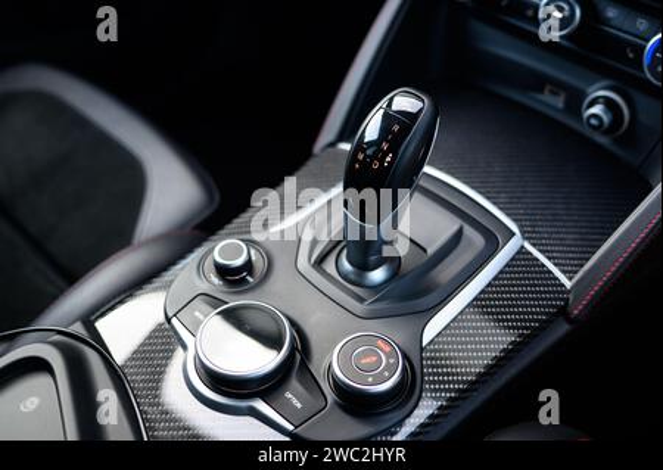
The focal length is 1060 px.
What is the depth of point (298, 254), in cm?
71.3
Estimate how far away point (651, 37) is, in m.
0.756
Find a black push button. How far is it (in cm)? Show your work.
Pixel: (296, 395)
Endpoints: (289, 422), (305, 364)
Span in the image = √((305 - 289)² + (422 - 364)²) = 60 px
Real span ≈ 3.5 cm
Distance = focal length · real span / span in the image = 1060 · 3.5 / 60 = 61.8 cm
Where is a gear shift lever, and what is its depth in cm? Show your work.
Pixel: (383, 181)
Endpoints: (354, 283), (410, 89)
Span in the image = √((410 - 354)² + (283 - 89)²) = 202 px
Real span ≈ 12.0 cm
Distance = focal length · real span / span in the image = 1060 · 12.0 / 202 = 63.0 cm
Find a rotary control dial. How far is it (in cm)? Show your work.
Pixel: (369, 370)
Endpoints: (333, 355), (404, 385)
Span in the image = √((404 - 333)² + (385 - 355)²) = 77 px
Real span ≈ 4.5 cm
Distance = focal length · real span / span in the image = 1060 · 4.5 / 77 = 61.9 cm
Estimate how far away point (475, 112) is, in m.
0.868
